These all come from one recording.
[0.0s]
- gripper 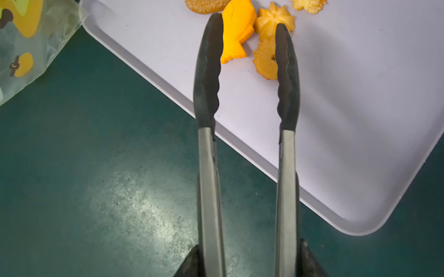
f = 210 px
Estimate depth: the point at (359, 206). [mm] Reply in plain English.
Measured from the camera, the point at (359, 206) is 197 millimeters away.
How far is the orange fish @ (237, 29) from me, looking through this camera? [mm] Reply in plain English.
The orange fish @ (237, 29) sits 215 millimeters from the camera.
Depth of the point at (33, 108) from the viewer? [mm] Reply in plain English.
The depth at the point at (33, 108) is 270 millimeters.
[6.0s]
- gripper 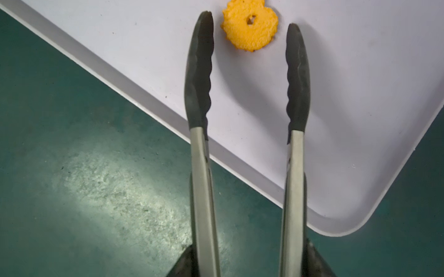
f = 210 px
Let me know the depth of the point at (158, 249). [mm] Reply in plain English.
The z-distance from the camera to the point at (158, 249) is 186 millimeters.
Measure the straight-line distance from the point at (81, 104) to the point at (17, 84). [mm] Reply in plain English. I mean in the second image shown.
As the crow flies, the point at (81, 104) to the point at (17, 84) is 48 millimeters.
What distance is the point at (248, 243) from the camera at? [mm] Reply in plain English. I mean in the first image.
The depth of the point at (248, 243) is 215 millimeters.
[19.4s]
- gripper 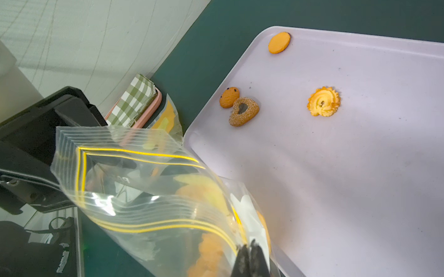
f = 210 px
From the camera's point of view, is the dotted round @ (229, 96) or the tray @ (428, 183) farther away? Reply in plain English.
In this photo, of the tray @ (428, 183) and the dotted round @ (229, 96), the more distant one is the dotted round.
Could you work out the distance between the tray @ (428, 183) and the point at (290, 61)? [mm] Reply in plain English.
The 3D distance between the tray @ (428, 183) and the point at (290, 61) comes to 244 millimeters.
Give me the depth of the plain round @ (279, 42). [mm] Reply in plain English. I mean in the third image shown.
Relative to the camera, the plain round @ (279, 42) sits at a depth of 369 millimeters.
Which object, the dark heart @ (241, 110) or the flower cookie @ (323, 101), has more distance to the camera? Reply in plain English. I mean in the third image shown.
Of the pair the dark heart @ (241, 110) and the flower cookie @ (323, 101), the one farther out is the dark heart.
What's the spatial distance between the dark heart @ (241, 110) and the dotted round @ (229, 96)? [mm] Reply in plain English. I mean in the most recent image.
A straight line from the dark heart @ (241, 110) to the dotted round @ (229, 96) would be 49 millimeters long.
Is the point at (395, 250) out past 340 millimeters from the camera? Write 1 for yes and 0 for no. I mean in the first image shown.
0
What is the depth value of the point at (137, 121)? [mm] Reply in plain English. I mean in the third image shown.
Seen from the camera, the point at (137, 121) lies at a depth of 561 millimeters.
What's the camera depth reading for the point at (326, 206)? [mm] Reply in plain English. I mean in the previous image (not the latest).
Along the camera's viewing axis, the point at (326, 206) is 175 millimeters out.
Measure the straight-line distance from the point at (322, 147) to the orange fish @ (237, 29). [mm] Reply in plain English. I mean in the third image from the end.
The point at (322, 147) and the orange fish @ (237, 29) sit about 143 millimeters from each other.
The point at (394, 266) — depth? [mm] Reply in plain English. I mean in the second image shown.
The point at (394, 266) sits 175 millimeters from the camera.
